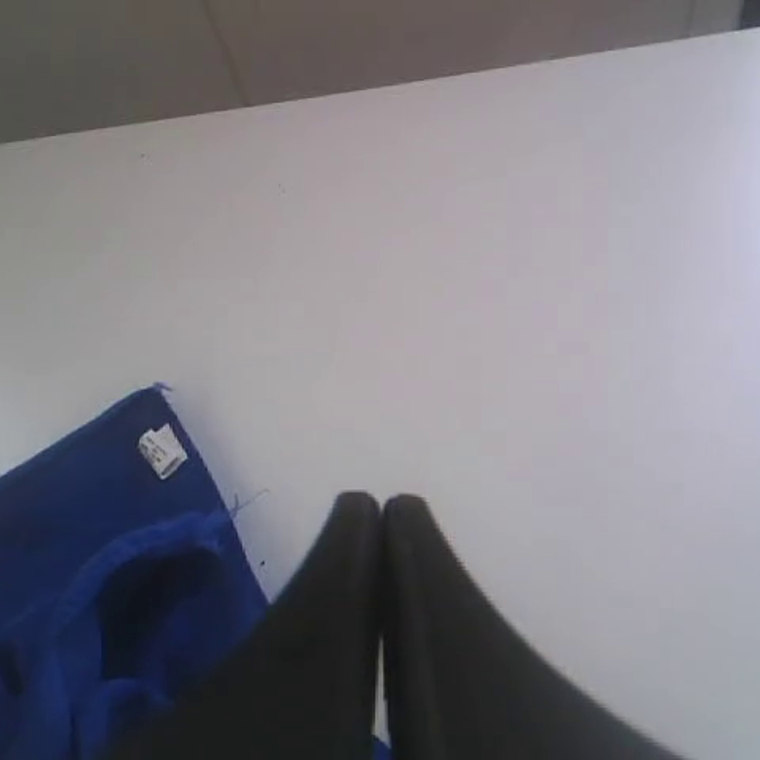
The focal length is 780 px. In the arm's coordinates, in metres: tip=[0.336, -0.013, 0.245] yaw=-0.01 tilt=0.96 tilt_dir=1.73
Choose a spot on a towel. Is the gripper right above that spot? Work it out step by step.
Towel: at (46, 570)
Going straight down, the gripper lands at: (496, 756)
Offset right in the image ≈ -0.214 m
Offset up in the image ≈ 0.084 m
Image right, in the arm's axes = (cos(yaw), sin(yaw)) = (cos(-0.01), sin(-0.01)) = (1.000, -0.010)
Image up, in the arm's axes = (-sin(yaw), cos(yaw)) = (0.010, 1.000)
Move = offset right · image right + offset up · image up = -0.214 · (1.000, -0.010) + 0.084 · (0.010, 1.000) = (-0.213, 0.086) m
Goal = tip + move = (0.336, -0.013) + (-0.213, 0.086) = (0.123, 0.073) m
Distance to move = √((-0.213)² + 0.086²) = 0.230 m
Lined up (within 0.02 m)? 0.230 ≥ 0.02, so no
